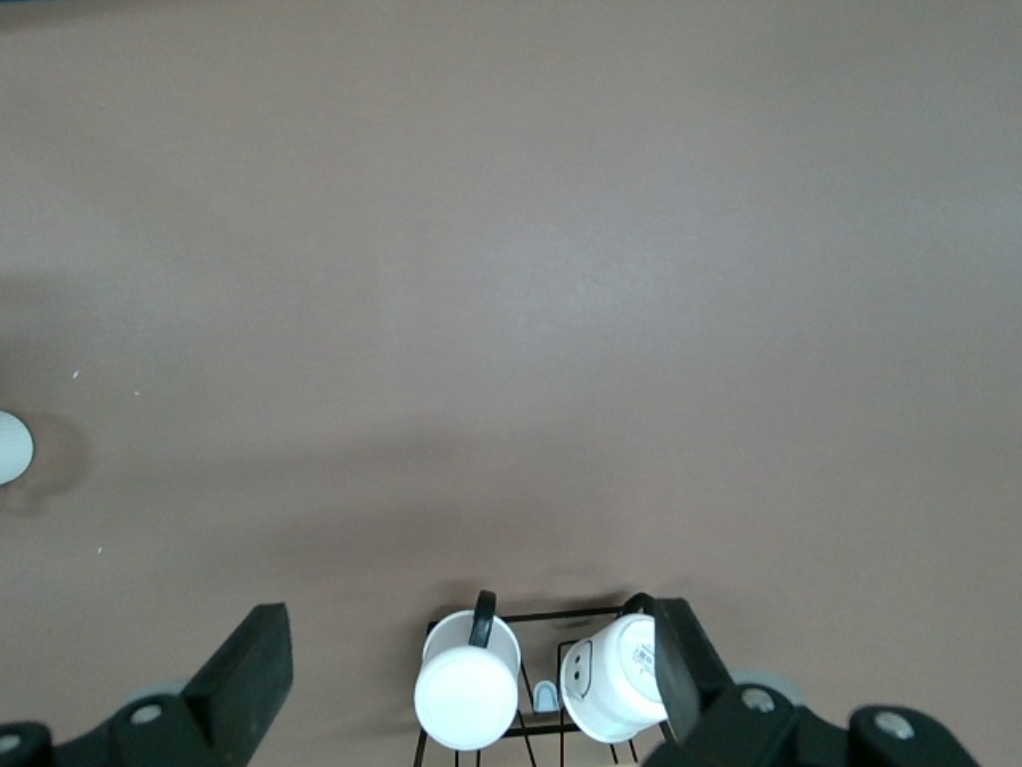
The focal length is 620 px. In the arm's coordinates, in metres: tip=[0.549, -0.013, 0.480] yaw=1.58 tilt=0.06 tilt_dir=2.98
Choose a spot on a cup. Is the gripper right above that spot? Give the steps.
Cup: at (467, 686)
Spot straight below the gripper: (495, 418)
Gap right in the image ≈ -0.025 m
Gap up in the image ≈ -0.201 m
Image right, in the arm's axes = (cos(yaw), sin(yaw)) = (cos(1.58), sin(1.58)) = (-0.009, 1.000)
Image up, in the arm's axes = (-sin(yaw), cos(yaw)) = (-1.000, -0.009)
Move = gap right · image right + gap up · image up = -0.025 · (-0.009, 1.000) + (-0.201) · (-1.000, -0.009) = (0.201, -0.023) m
Goal = tip + move = (0.549, -0.013) + (0.201, -0.023) = (0.750, -0.036) m
Distance to move = √(0.201² + (-0.023)²) = 0.202 m
Lined up (within 0.02 m)? 0.202 ≥ 0.02, so no
